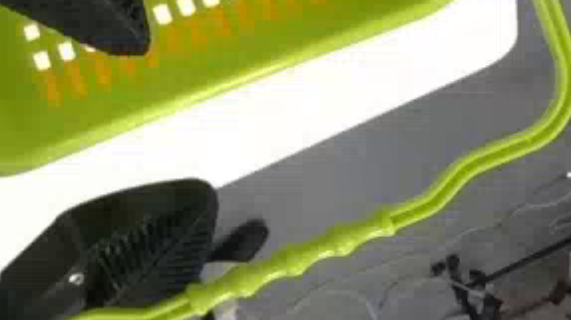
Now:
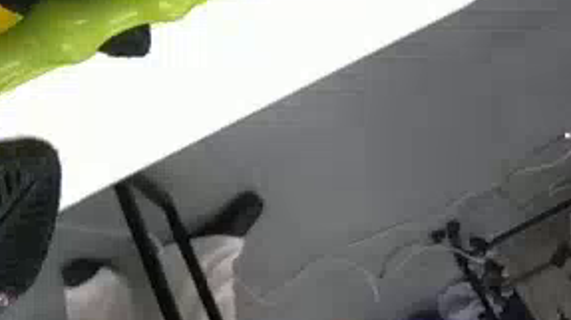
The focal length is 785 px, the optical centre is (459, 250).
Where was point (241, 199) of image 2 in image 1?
[248, 227]
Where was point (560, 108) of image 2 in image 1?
[563, 147]
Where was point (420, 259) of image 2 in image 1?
[420, 290]
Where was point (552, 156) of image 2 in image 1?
[553, 194]
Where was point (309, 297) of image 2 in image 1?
out of view
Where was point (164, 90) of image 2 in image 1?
[198, 138]
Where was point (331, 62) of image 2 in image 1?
[357, 115]
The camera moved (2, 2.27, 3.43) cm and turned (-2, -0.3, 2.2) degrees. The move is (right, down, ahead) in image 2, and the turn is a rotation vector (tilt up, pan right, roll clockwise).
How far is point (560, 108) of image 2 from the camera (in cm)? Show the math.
Match in image 1: (563, 147)
Lens distortion: small
Corrected for the turn = (563, 147) rotated by (2, 0.3, -2.2) degrees = (563, 115)
Shift in y = 115 - 108 = 7 px, too small to triangulate
Estimated depth ≈ 283.9 cm
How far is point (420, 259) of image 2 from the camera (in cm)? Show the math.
Match in image 1: (420, 290)
Lens distortion: small
Corrected for the turn = (420, 290) rotated by (2, 0.3, -2.2) degrees = (425, 264)
Shift in x = 425 - 420 = 5 px, too small to triangulate
Estimated depth ≈ 344.7 cm
